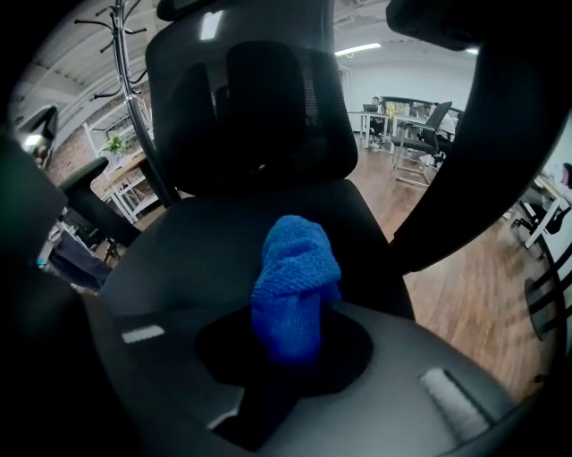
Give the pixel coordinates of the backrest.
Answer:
[250, 97]

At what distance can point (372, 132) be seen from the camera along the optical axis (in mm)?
2837

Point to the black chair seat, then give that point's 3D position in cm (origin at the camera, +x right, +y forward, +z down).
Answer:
(206, 250), at (-12.7, 19.3, 3.7)

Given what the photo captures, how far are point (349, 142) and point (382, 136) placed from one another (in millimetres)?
4162

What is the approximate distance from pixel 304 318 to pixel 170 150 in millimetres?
415

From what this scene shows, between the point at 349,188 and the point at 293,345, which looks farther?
the point at 349,188

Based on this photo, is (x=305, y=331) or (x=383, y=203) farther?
(x=383, y=203)

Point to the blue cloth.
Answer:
(296, 267)

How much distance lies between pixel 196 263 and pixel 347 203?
0.833 ft

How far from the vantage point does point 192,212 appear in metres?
0.28

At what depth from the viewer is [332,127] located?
198 millimetres

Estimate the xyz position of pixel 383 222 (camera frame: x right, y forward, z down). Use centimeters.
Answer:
(72.0, 89.3, -3.0)

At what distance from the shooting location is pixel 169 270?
172mm

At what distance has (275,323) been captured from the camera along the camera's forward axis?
0.07 m

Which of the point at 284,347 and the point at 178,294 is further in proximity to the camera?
the point at 178,294

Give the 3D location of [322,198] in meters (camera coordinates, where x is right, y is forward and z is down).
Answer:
(0.060, 0.229, -0.049)

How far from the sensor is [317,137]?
0.701 ft

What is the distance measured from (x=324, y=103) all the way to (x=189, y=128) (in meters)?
0.27

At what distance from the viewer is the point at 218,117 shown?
0.653 ft

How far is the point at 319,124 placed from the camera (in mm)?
198
